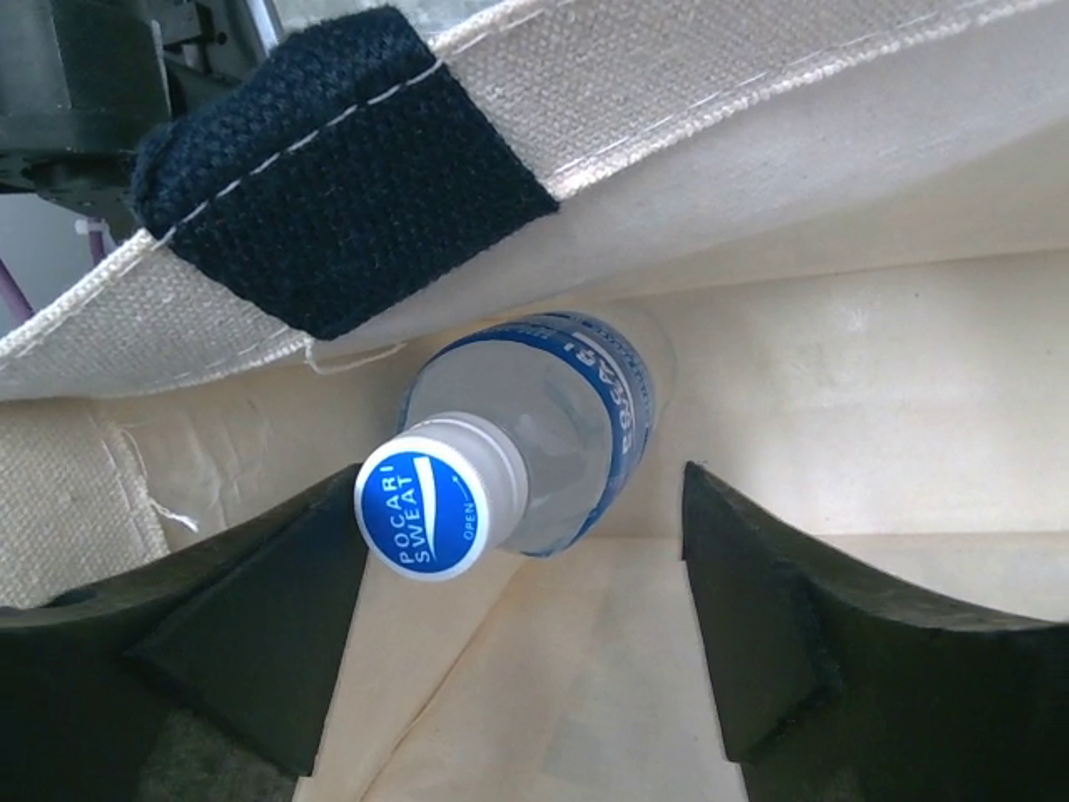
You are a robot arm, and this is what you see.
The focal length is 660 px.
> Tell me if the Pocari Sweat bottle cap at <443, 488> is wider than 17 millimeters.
yes
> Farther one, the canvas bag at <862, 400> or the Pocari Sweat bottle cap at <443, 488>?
the canvas bag
